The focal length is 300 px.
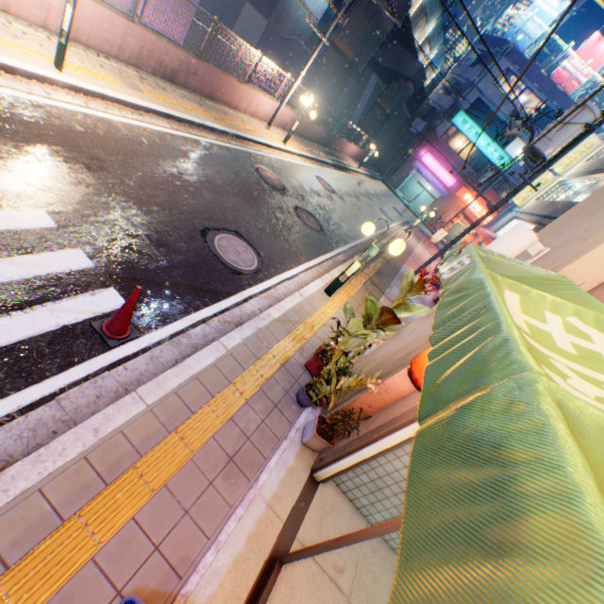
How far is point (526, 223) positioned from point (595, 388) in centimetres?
2118

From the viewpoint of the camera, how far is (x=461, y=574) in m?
0.45

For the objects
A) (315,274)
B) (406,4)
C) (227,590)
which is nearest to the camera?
(227,590)

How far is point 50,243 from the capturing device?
3.95 metres

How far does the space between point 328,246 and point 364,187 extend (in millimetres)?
16040

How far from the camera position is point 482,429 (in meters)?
0.66

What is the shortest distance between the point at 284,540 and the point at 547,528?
145 inches

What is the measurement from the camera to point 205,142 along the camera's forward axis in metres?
9.32

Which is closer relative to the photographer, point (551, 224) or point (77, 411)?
point (77, 411)

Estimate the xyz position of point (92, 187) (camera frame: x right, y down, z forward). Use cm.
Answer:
(-351, -192, 507)

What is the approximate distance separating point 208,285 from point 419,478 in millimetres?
5105

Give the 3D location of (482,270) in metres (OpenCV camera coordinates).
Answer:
(1.05, -0.18, 1.75)

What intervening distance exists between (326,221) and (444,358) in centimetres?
1150

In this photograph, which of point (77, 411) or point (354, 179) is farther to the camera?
point (354, 179)

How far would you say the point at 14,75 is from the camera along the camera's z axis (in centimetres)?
550

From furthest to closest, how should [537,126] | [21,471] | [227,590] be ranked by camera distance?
[537,126]
[227,590]
[21,471]

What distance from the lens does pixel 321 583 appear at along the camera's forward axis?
3.25 metres

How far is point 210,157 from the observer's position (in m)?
8.88

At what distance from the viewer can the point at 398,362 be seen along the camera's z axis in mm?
3992

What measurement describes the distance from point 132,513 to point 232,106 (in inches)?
560

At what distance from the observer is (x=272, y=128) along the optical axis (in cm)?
1531

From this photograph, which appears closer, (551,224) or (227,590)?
(227,590)

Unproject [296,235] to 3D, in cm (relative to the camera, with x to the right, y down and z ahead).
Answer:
(-16, -205, 930)
